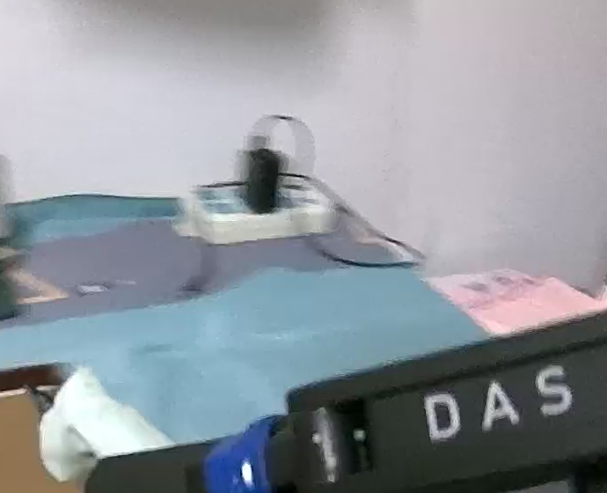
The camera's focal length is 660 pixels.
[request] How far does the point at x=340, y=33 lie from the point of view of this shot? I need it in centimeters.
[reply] 77.3 centimeters.
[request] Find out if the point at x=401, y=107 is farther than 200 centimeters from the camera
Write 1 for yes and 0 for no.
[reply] 0
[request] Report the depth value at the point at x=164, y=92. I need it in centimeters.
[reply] 68.7 centimeters.
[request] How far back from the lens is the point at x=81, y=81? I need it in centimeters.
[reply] 63.0 centimeters.
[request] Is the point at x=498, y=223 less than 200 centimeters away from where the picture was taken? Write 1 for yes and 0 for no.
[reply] 1
